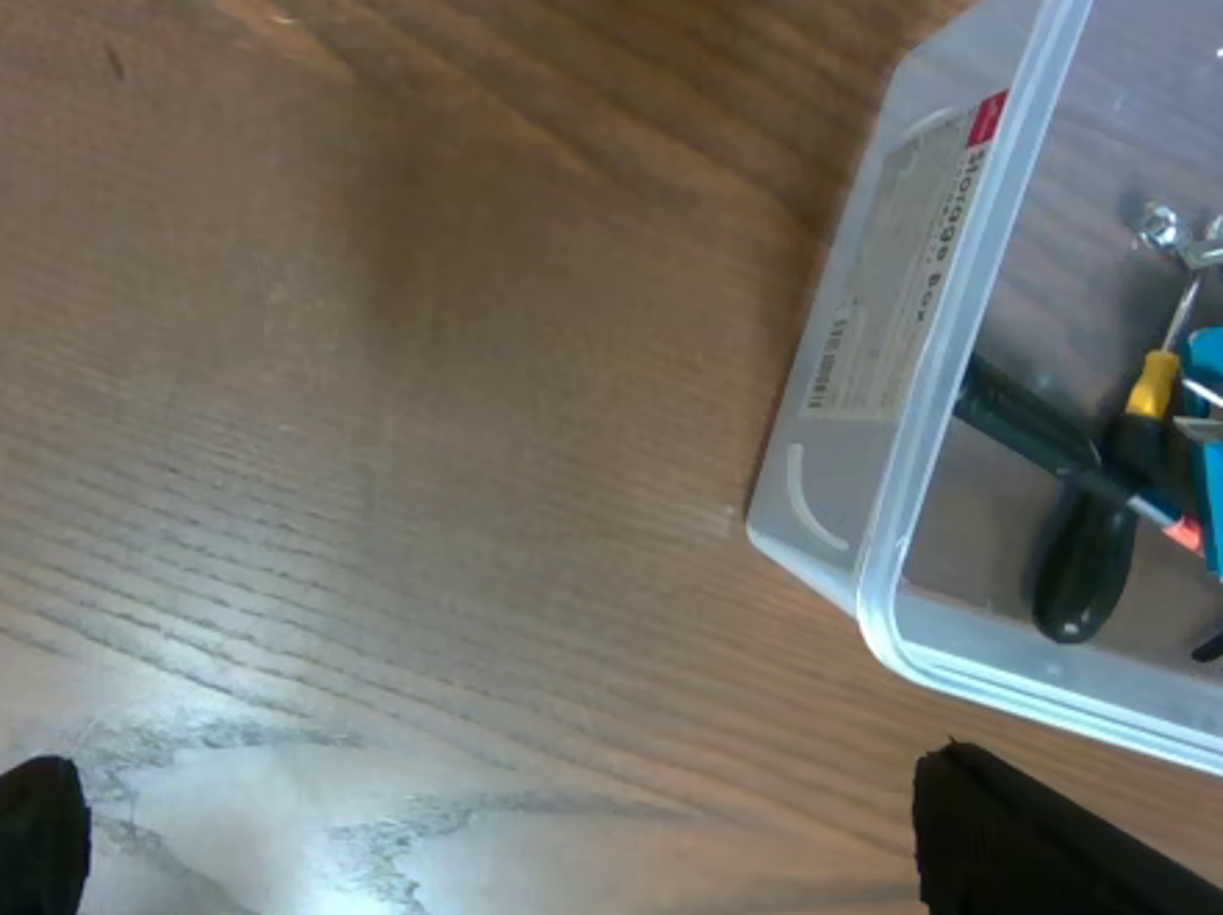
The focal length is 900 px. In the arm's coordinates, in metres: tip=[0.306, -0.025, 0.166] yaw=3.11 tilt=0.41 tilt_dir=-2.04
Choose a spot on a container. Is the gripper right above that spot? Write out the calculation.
Container: pixel (1204, 92)
Spot straight below the gripper: (420, 536)
Gap right in the picture ≈ 0.259 m
Gap up in the picture ≈ 0.145 m
Picture right, in the arm's axes = (cos(yaw), sin(yaw)) = (cos(3.11), sin(3.11)) = (-1.000, 0.032)
Picture up, in the arm's axes = (-sin(yaw), cos(yaw)) = (-0.032, -1.000)
Move = gap right · picture right + gap up · picture up = 0.259 · (-1.000, 0.032) + 0.145 · (-0.032, -1.000) = (-0.264, -0.137) m
New position = tip + move = (0.306, -0.025) + (-0.264, -0.137) = (0.042, -0.162) m
Length of the move = √((-0.264)² + (-0.137)²) = 0.297 m
Lined up (within 0.02 m)? 0.297 ≥ 0.02, so no
